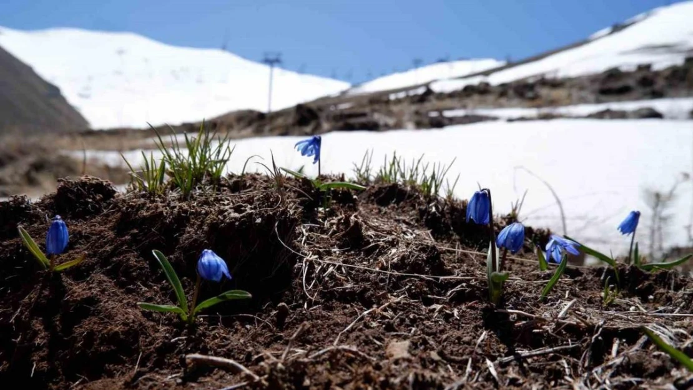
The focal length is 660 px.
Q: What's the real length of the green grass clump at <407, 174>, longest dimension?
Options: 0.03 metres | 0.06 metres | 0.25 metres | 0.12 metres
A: 0.12 metres
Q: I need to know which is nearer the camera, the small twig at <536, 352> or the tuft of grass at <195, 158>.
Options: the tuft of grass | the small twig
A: the small twig
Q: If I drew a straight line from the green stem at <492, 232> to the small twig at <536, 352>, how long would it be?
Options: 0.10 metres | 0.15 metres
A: 0.10 metres
